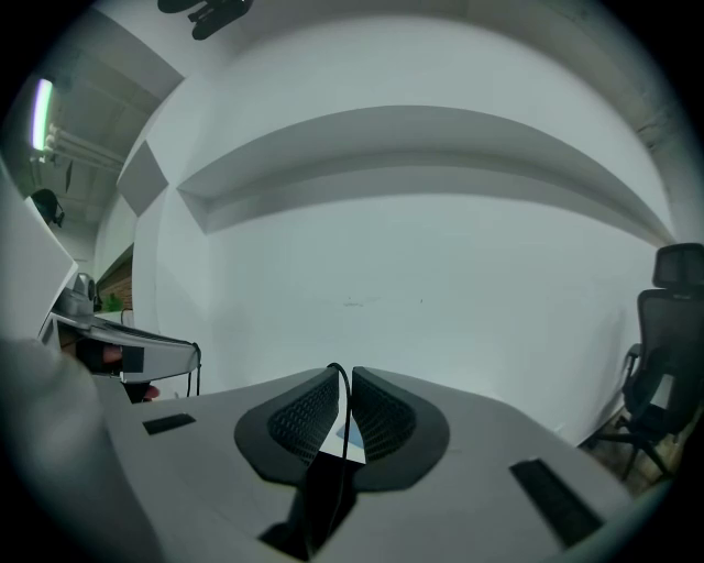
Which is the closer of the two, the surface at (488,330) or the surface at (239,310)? the surface at (488,330)
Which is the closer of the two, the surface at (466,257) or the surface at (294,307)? the surface at (466,257)
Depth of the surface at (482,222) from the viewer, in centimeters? It's 32.6 cm away.
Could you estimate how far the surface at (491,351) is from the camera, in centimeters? About 33.1 cm from the camera.
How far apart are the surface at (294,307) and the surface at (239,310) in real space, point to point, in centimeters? Straight line: 19.8 cm.
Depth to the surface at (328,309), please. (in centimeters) The depth is 40.0 cm.
